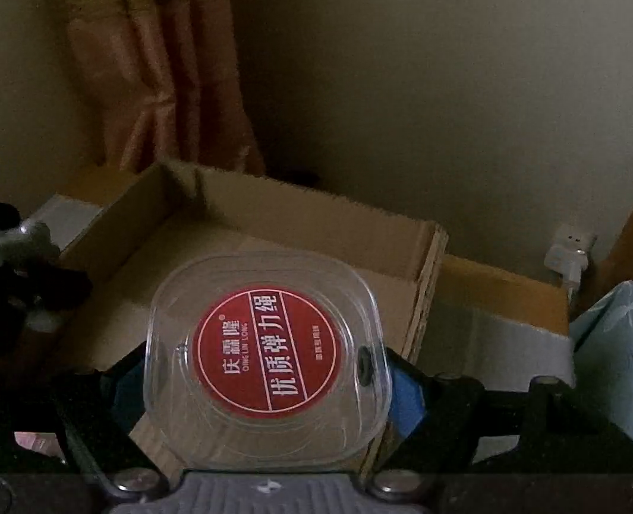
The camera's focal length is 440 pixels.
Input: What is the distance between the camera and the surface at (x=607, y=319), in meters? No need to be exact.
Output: 0.57 m
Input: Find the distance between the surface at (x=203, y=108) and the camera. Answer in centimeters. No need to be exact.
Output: 65 cm
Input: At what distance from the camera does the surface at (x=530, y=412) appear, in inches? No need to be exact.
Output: 3 in
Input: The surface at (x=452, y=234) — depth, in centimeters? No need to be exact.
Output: 90 cm
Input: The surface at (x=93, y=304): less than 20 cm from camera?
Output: no
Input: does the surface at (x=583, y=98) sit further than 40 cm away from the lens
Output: yes
